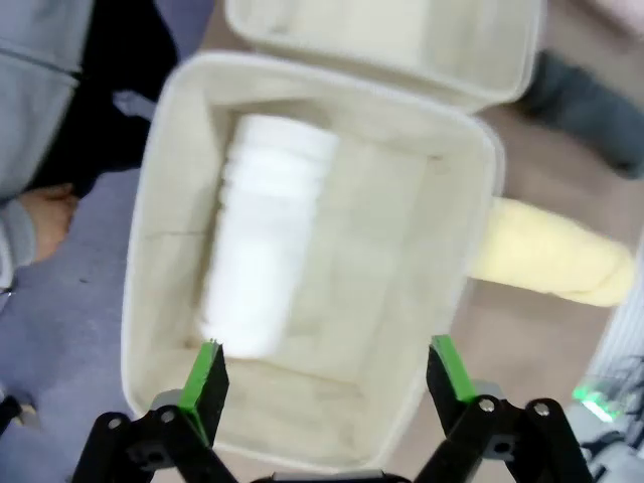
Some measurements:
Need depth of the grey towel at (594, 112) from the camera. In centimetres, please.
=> It's about 26.0 centimetres away.
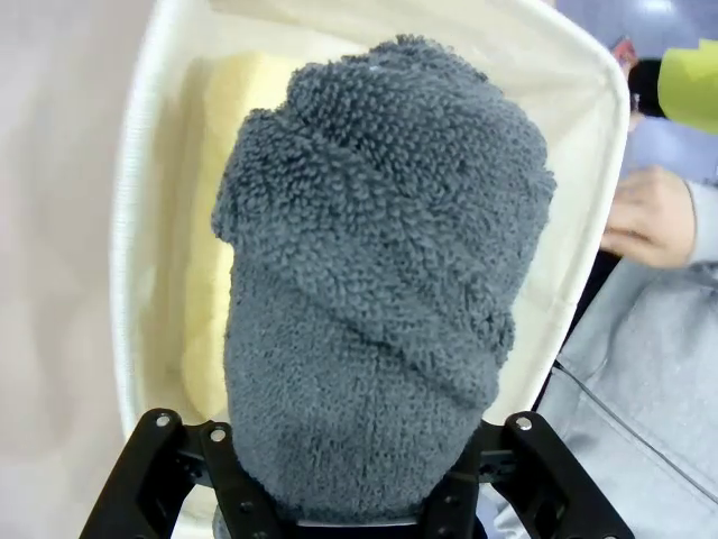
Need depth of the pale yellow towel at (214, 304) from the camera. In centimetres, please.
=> It's about 20.1 centimetres away.
